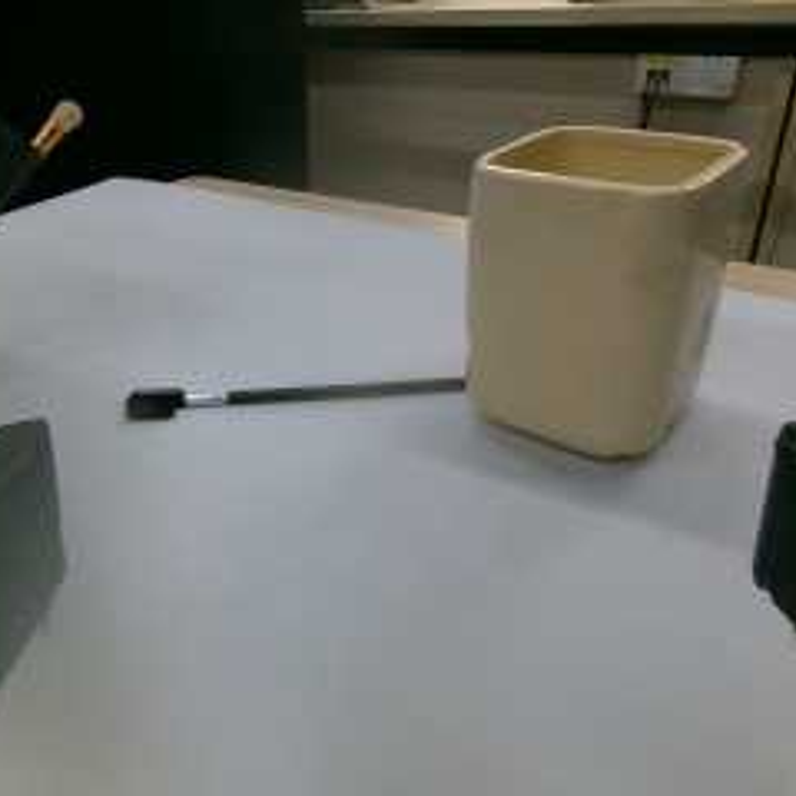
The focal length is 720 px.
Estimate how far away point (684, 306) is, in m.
0.249
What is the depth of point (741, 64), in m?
1.271
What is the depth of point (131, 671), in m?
0.216
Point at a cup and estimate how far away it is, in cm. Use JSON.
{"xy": [601, 203], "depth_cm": 23.3}
